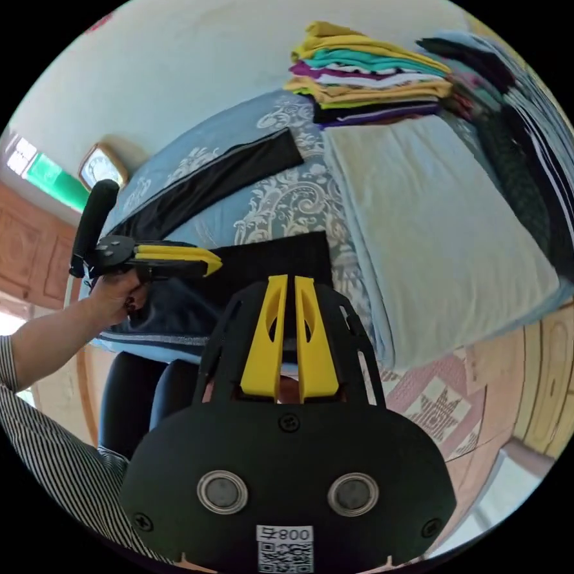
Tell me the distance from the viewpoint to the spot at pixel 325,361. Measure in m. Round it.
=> roughly 0.07 metres
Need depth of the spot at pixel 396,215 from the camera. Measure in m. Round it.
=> roughly 0.20 metres
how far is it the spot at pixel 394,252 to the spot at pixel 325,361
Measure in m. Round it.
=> roughly 0.18 metres
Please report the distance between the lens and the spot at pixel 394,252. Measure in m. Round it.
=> roughly 0.19 metres
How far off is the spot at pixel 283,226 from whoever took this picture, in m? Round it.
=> roughly 0.28 metres
